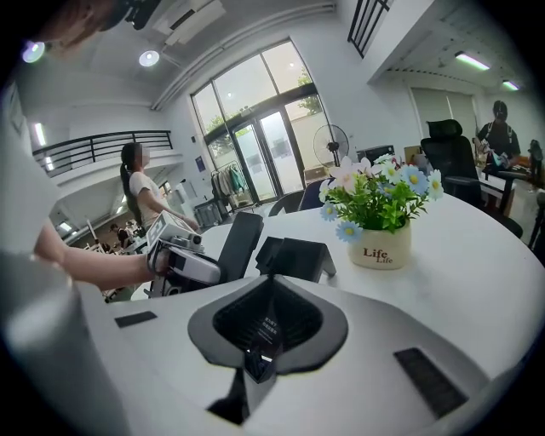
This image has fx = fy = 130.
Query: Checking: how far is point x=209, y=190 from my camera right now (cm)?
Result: Roughly 386.6 cm.
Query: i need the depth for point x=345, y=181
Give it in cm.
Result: I'd estimate 19.6 cm.
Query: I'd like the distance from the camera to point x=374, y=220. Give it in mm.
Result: It's roughly 173 mm from the lens.
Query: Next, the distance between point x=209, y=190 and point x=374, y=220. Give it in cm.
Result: I get 434.8 cm.
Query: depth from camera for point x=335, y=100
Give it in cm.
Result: It's roughly 221.6 cm from the lens.
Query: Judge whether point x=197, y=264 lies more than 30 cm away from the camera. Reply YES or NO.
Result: NO.
